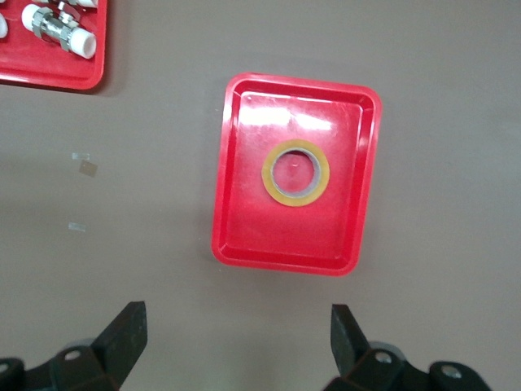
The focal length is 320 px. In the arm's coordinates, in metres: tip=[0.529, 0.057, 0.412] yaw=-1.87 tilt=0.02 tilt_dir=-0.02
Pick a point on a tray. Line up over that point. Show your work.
Tray: at (236, 236)
Going straight down, the gripper lands at: (255, 206)
Error right in the picture ≈ -0.035 m
Error up in the picture ≈ -0.055 m
Picture right, in the arm's axes = (cos(yaw), sin(yaw)) = (cos(-1.87), sin(-1.87)) = (-0.295, -0.956)
Picture up, in the arm's axes = (-sin(yaw), cos(yaw)) = (0.956, -0.295)
Move = error right · picture right + error up · picture up = -0.035 · (-0.295, -0.956) + (-0.055) · (0.956, -0.295) = (-0.042, 0.050) m
Target = tip + move = (0.529, 0.057) + (-0.042, 0.050) = (0.487, 0.107) m
Length of the move = √((-0.042)² + 0.050²) = 0.065 m
Lined up before the move (within 0.02 m)? 0.065 ≥ 0.02, so no
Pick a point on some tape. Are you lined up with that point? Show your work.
Tape: at (295, 173)
Going straight down, the gripper lands at: (255, 206)
Error right in the picture ≈ 0.073 m
Error up in the picture ≈ 0.060 m
Picture right, in the arm's axes = (cos(yaw), sin(yaw)) = (cos(-1.87), sin(-1.87)) = (-0.295, -0.956)
Picture up, in the arm's axes = (-sin(yaw), cos(yaw)) = (0.956, -0.295)
Move = error right · picture right + error up · picture up = 0.073 · (-0.295, -0.956) + 0.060 · (0.956, -0.295) = (0.036, -0.087) m
Target = tip + move = (0.529, 0.057) + (0.036, -0.087) = (0.565, -0.030) m
Length of the move = √(0.036² + (-0.087)²) = 0.094 m
Lined up (within 0.02 m)? 0.094 ≥ 0.02, so no
